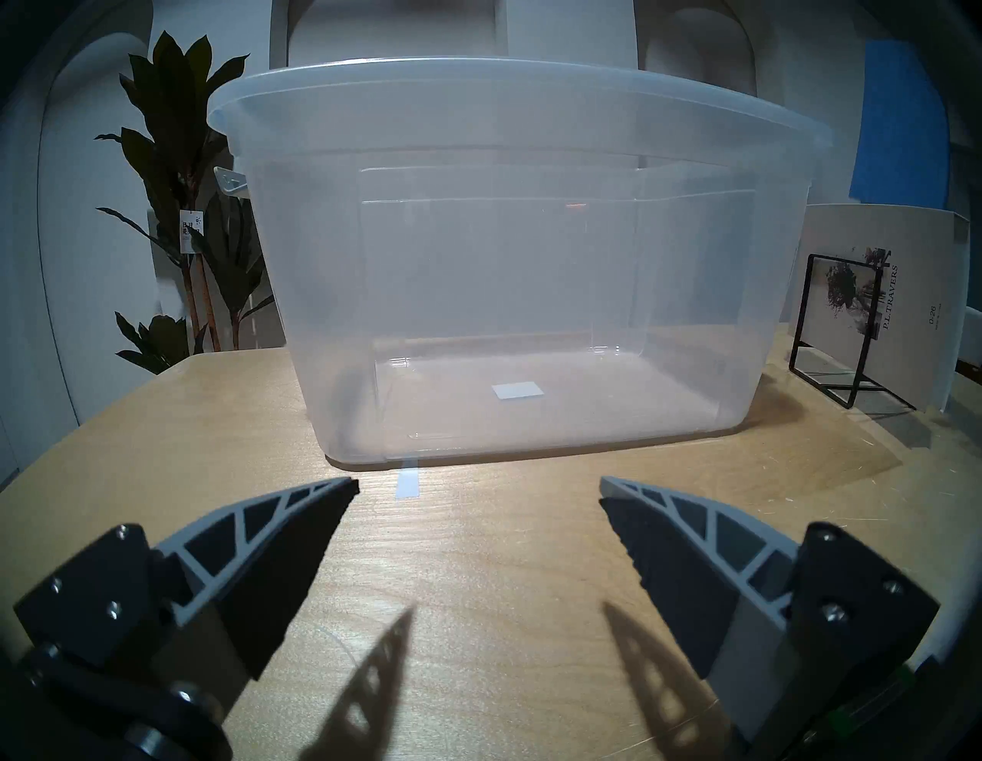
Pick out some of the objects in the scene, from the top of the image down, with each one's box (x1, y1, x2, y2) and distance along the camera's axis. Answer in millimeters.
green potted plant: [96, 32, 247, 351]; 717 mm
clear plastic storage bin: [208, 58, 830, 463]; 200 mm

